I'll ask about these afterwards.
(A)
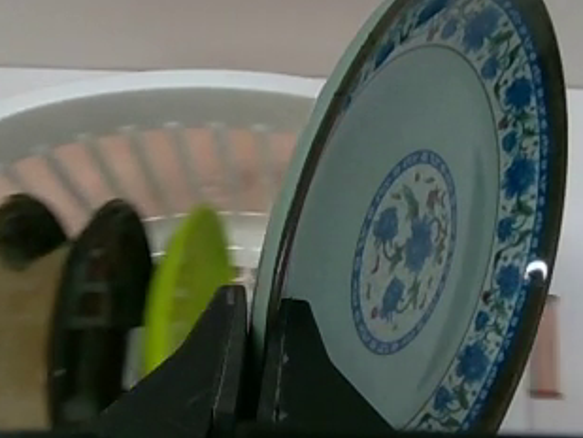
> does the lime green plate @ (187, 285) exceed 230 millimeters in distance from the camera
Yes
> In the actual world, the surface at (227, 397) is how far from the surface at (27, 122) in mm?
291
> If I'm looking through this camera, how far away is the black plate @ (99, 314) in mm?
356
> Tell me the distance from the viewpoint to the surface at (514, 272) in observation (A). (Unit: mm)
218
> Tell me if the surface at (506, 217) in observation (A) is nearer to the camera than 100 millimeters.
No
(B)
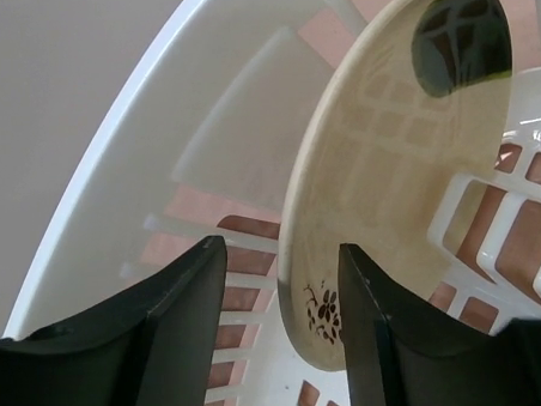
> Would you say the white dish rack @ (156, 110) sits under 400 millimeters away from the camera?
Yes
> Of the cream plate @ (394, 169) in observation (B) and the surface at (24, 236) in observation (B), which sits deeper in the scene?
surface at (24, 236) in observation (B)
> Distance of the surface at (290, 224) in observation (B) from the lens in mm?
136
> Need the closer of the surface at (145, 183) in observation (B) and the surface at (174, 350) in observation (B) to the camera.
surface at (174, 350) in observation (B)
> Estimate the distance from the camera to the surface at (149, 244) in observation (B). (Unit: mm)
192
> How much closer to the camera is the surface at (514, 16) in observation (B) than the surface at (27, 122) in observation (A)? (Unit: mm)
175
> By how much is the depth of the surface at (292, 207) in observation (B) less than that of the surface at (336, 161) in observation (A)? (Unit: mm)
28
